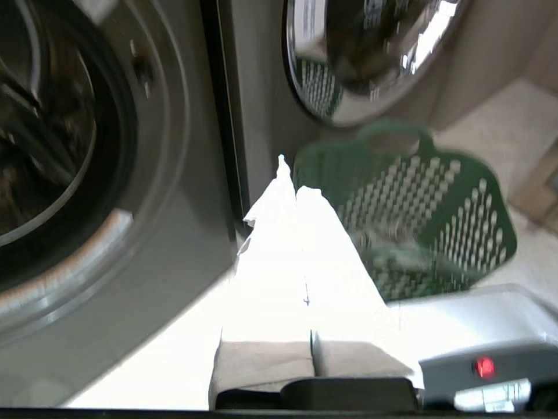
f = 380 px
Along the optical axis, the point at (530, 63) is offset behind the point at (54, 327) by 76.3 cm.
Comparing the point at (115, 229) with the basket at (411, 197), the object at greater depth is the basket at (411, 197).
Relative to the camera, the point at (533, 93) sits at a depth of 140.3 cm.
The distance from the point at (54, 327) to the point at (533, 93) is 163.2 cm.
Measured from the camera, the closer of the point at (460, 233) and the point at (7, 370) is the point at (7, 370).
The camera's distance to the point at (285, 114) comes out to 67.4 cm.
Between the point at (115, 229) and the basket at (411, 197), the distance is 64.5 cm.
